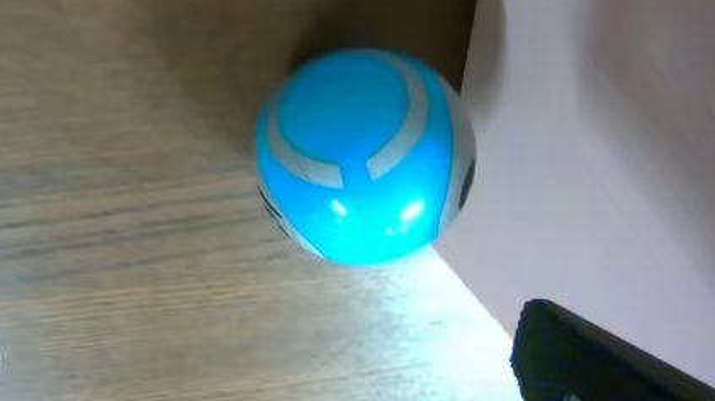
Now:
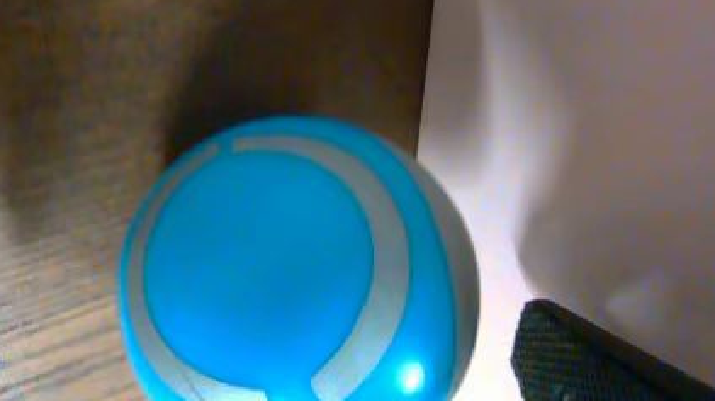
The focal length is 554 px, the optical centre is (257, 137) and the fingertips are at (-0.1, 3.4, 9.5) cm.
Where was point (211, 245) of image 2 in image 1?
[321, 95]
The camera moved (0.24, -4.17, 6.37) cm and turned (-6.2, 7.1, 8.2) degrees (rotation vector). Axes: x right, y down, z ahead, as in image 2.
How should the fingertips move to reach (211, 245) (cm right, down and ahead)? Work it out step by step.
In image 1: (321, 95)
Lens distortion: small
With the camera's turn undone = (321, 95) rotated by (6.2, -7.1, -8.2) degrees = (242, 31)
Disparity in y = 31 - 245 = -214 px
Pixels from centre = 31 - 137 = -106 px
Depth = (focal length * move down - pixels from centre * move ahead) / disparity = (554 * (-4.17) - (-106) * 6.37) / (-214) = (-2310.18 - (-675.22)) / (-214) = -1634.96 / (-214) = 7.6 cm
Right of the camera = (x - centre x) * depth / focal length = (211 - 257) * 7.6 / 554 = -0.6 cm
Down from the camera = (y - centre y) * depth / focal length = (245 - 137) * 7.6 / 554 = 1.5 cm
From the fingertips = (right, down, depth) - fingertips = (-0.6, 1.5, 7.6) - (-0.1, 3.4, 9.5) = (-0.5, -1.9, -1.9) cm
Would the fingertips close on that exact spot? no
